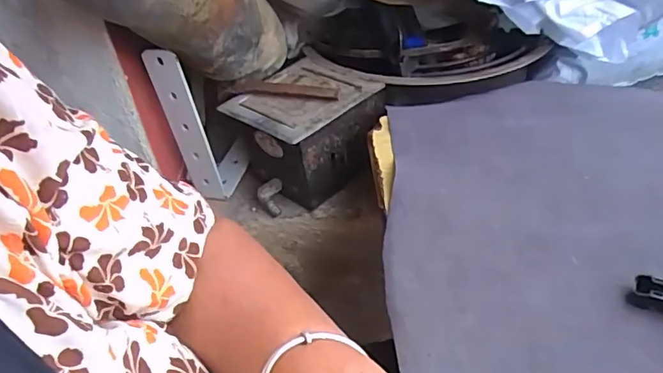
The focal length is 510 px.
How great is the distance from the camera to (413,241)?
0.404 m

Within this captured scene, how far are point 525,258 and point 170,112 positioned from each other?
376 millimetres

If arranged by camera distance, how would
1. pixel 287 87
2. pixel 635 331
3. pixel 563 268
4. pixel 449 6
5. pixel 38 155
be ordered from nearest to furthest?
1. pixel 38 155
2. pixel 635 331
3. pixel 563 268
4. pixel 287 87
5. pixel 449 6

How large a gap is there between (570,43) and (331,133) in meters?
0.300

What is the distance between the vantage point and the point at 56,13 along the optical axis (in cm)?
43.2

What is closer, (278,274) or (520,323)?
(278,274)

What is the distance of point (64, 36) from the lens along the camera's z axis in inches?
17.52

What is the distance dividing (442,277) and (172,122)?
33.5 centimetres

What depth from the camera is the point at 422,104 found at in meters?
0.582

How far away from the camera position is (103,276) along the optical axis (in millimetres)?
235

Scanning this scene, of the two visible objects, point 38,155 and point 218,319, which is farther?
point 218,319

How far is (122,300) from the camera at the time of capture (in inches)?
9.71

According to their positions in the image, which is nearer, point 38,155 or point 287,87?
point 38,155

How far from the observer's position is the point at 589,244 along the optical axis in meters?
0.398

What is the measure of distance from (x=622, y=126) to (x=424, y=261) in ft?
0.950

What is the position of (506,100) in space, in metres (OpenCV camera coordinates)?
(0.197, -0.097, 0.571)

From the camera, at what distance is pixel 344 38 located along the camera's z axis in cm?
63.7

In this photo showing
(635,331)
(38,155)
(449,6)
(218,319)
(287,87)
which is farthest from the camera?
(449,6)

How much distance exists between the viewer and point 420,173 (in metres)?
0.473

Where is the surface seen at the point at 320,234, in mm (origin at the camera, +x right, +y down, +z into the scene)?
(-12, 57, 601)

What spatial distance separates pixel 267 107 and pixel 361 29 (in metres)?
0.164

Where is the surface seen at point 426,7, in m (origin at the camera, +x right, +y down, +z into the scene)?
(0.122, -0.229, 0.650)
